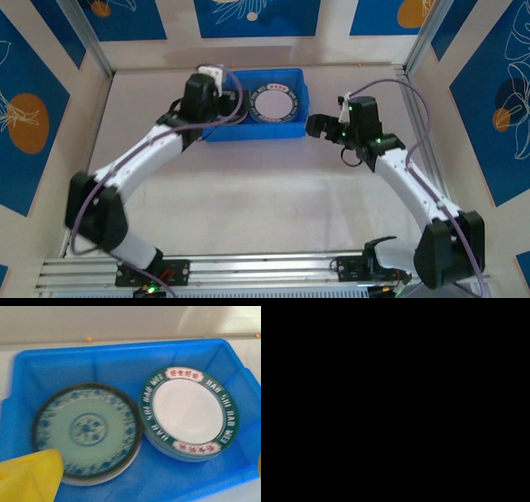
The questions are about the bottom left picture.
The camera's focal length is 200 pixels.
**Question:** How far are the fingers' ends from the bright blue plastic bin seen at (26, 377)? Round it. Write numbers in words.
**Answer:** Twenty-six centimetres

**Question:** How far must the fingertips go to be at the white plate seen at (189, 411)? Round it. Write numbers in words.
**Answer:** Twenty-seven centimetres

**Question:** Looking at the image, is the pale green plate seen at (87, 428) situated on the gripper's left or right?
**Answer:** Left

**Question:** How far in the gripper's pointing direction does the pale green plate seen at (87, 428) lie beyond the fingertips? Round it. Write numbers in words.
**Answer:** Sixteen centimetres

